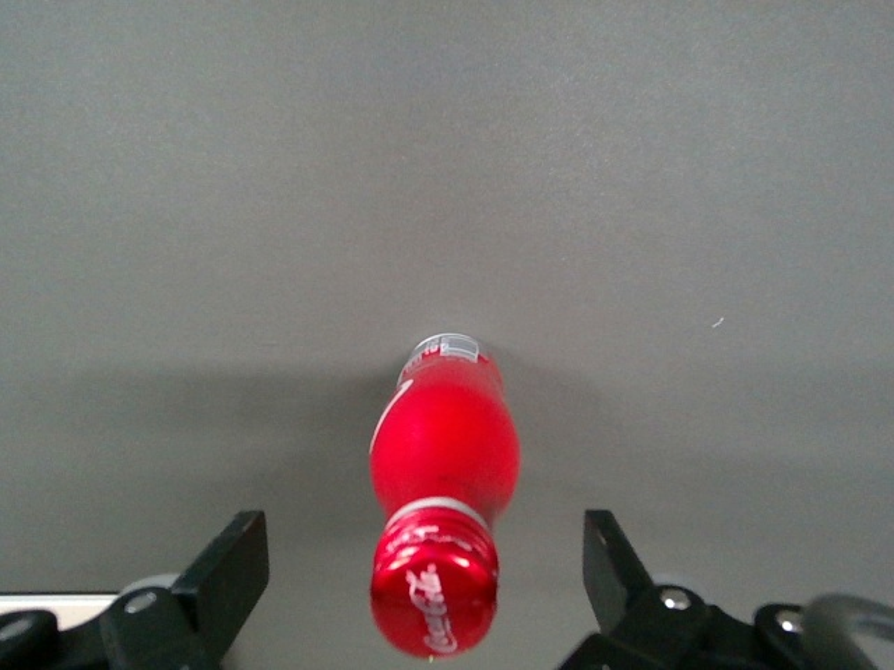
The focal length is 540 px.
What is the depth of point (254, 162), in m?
0.27
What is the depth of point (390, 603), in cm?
11.4
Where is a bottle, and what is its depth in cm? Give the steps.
Pixel: (444, 459)
Edges: (377, 496), (510, 496)
Size in pixels = 510 - 377 = 133 px
Actual size ~ 3.8 cm
Distance from the camera = focal length * actual size / size in pixels = 540 * 3.8 / 133 = 15.4 cm
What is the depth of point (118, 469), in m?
0.29
